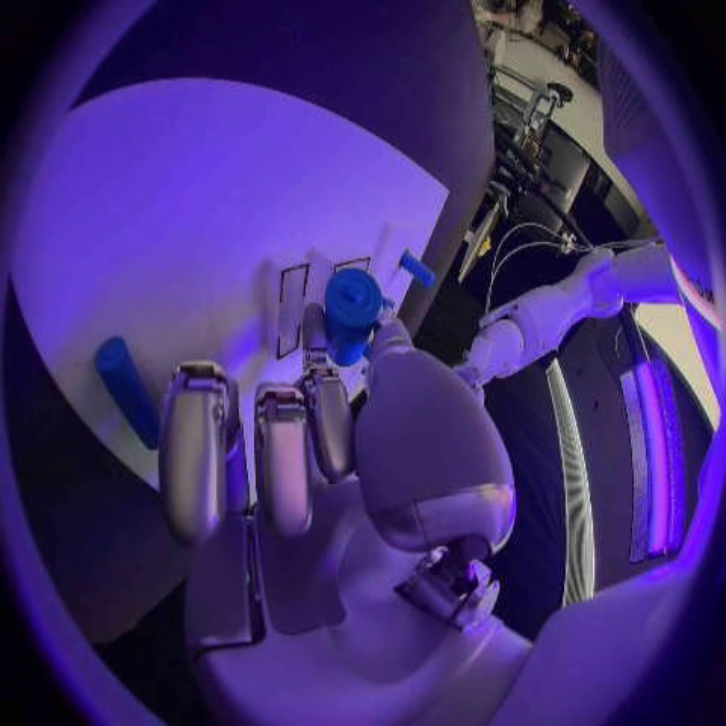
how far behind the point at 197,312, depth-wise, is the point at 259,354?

around 0.053m

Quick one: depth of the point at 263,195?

around 0.077m

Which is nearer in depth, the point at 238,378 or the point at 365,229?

the point at 238,378

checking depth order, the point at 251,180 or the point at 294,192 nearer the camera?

the point at 251,180

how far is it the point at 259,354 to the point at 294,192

around 0.087m

